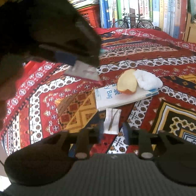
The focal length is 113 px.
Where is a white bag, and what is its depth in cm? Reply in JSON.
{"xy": [116, 98], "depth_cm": 21.6}
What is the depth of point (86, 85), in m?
0.254
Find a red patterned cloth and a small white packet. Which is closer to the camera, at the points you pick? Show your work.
Red patterned cloth: at (184, 72), depth ≈ 24.7 cm
Small white packet: at (112, 121), depth ≈ 18.2 cm
Depths: 18.2 < 24.7
Answer: small white packet
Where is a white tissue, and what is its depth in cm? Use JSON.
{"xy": [148, 80], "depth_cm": 20.9}
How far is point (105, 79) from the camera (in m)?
0.257
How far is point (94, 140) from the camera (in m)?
0.083
